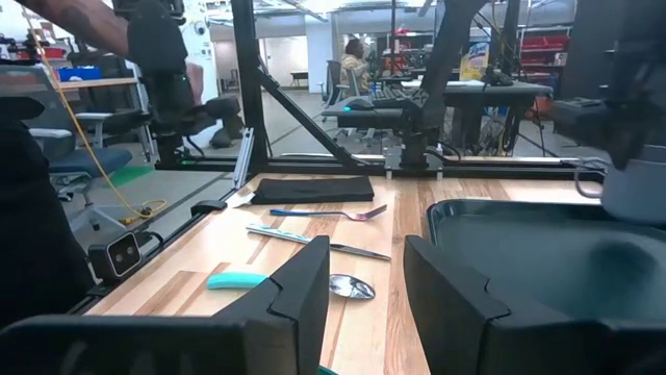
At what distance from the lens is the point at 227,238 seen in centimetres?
50.1

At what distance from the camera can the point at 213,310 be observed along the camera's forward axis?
35.1 cm

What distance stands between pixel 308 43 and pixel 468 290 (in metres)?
4.720

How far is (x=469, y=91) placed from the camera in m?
1.168

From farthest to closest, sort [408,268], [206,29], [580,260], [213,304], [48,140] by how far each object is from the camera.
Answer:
[206,29] → [48,140] → [580,260] → [213,304] → [408,268]

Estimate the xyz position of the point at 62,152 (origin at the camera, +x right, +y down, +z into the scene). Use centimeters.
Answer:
(-165.3, -22.7, 203.9)

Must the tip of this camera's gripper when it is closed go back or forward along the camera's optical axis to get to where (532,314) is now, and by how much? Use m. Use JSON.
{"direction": "back", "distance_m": 0.050}

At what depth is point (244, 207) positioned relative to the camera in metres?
0.605

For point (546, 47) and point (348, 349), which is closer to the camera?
point (348, 349)

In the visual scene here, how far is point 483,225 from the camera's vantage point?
508 millimetres

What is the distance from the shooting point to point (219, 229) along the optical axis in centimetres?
52.7

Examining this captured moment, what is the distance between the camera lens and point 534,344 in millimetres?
47

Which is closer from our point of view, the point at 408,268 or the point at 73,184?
the point at 408,268

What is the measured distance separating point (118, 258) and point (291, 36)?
175.61 inches

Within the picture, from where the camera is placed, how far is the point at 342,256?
17.41 inches

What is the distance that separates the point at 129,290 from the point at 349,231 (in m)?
0.290

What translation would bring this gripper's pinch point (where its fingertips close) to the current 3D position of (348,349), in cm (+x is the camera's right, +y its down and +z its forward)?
(0.2, 12.3, 19.1)

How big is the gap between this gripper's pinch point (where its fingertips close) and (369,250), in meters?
0.352

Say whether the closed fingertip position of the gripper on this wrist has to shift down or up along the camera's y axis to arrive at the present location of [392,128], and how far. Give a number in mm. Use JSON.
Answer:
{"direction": "up", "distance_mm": 149}

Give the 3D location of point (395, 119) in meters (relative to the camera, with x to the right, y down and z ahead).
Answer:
(0.128, -0.147, 0.704)

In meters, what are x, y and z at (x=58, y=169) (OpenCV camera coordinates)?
(-1.633, -0.123, 1.983)

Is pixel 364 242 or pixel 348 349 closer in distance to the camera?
pixel 348 349

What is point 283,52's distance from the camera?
14.391 ft

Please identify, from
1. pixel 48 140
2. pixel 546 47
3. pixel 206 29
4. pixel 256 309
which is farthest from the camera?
pixel 546 47

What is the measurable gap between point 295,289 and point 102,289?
1.373 ft

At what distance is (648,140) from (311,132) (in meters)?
0.548

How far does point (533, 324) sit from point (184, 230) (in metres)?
0.545
